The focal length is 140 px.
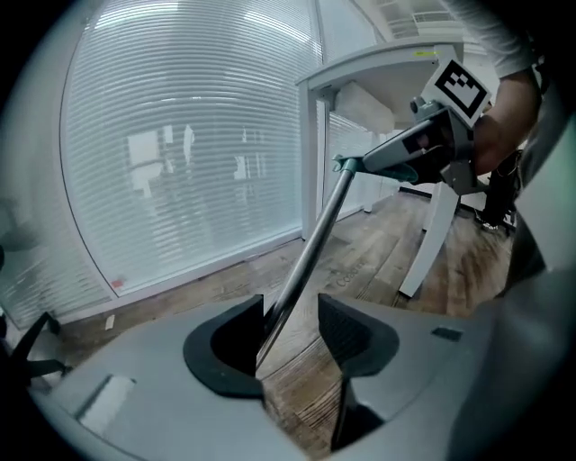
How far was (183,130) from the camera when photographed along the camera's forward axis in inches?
12.53

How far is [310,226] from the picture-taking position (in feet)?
2.281

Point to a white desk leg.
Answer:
(431, 233)

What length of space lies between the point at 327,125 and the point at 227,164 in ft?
1.806

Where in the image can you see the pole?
(310, 248)

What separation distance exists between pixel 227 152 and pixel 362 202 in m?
1.189

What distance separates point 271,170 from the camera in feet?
1.894

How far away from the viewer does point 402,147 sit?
0.111 meters

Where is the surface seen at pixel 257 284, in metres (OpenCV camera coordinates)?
(-0.117, 0.199, 0.475)

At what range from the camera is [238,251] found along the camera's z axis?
0.587 meters

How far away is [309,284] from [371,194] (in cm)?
105.5

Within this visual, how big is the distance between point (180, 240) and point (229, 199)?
251 millimetres

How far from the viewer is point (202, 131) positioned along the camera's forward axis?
357 mm

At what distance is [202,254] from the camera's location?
51.1 cm

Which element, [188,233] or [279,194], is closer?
[188,233]

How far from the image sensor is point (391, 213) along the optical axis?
1.110 metres

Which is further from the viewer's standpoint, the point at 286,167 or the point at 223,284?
the point at 286,167

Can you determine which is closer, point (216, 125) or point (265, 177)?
point (216, 125)

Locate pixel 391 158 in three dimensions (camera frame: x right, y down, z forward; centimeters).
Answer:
(12.0, -8.4, 12.7)
